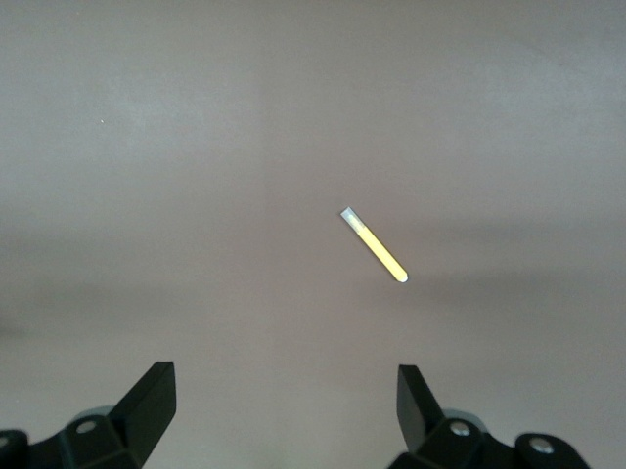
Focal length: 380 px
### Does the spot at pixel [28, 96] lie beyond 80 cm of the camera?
No

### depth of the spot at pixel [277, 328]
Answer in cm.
56.4

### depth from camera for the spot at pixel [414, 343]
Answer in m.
0.563

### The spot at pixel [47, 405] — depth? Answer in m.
0.603

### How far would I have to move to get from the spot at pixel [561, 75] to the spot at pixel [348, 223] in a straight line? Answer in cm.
33.0

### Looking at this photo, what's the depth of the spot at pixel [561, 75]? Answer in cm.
47.8

